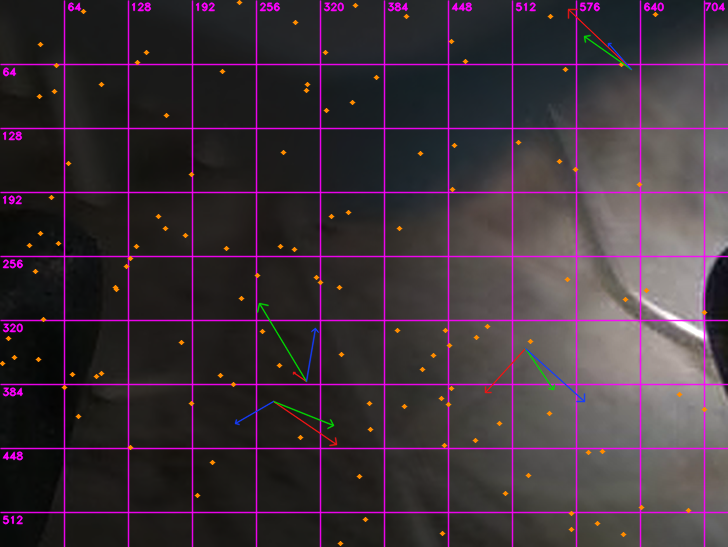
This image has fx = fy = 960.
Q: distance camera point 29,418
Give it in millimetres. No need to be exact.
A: Approx. 80 mm
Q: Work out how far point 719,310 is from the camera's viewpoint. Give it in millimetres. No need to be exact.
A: Approx. 104 mm
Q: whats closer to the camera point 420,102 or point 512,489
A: Point 420,102
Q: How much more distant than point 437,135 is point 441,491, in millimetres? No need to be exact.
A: Approx. 779 mm
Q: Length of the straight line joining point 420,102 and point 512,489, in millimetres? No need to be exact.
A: Approx. 826 mm
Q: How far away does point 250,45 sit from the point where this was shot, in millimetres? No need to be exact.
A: Approx. 191 mm
